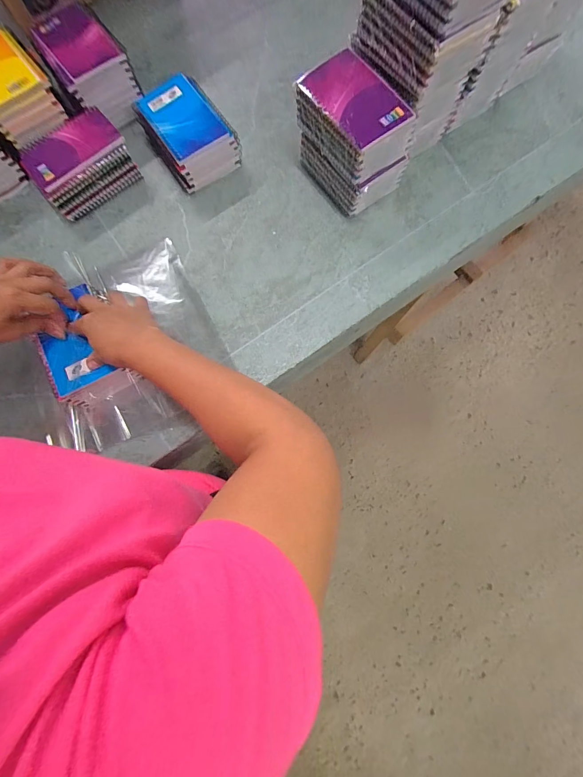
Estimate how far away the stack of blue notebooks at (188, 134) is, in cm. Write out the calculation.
Edges: (158, 85), (220, 179)
Real size ≈ 16.8 cm
Apparent size = √((220 − 158)² + (179 − 85)²) = 113 px
Focal length ≈ 350 px
Distance from the camera = focal length × real size / apparent size = 350 × 16.8 / 113 = 52.0 cm
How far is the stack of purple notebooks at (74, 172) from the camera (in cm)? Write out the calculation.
Edges: (41, 193), (123, 137)
Real size ≈ 15.2 cm
Apparent size = √((123 − 41)² + (193 − 137)²) = 99 px
Distance from the camera = focal length × real size / apparent size = 350 × 15.2 / 99 = 53.7 cm
